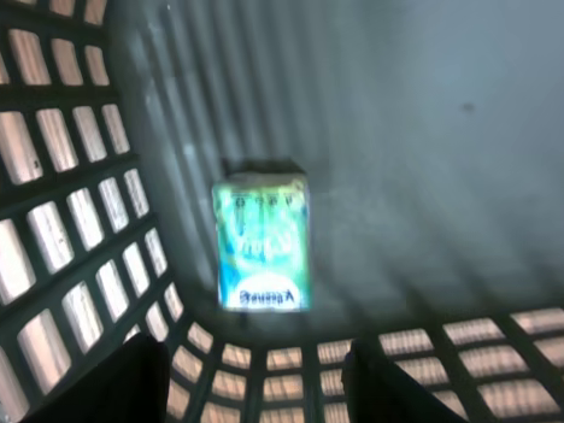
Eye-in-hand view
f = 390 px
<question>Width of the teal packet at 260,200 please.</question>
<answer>48mm</answer>
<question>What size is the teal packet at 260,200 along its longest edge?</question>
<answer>76mm</answer>
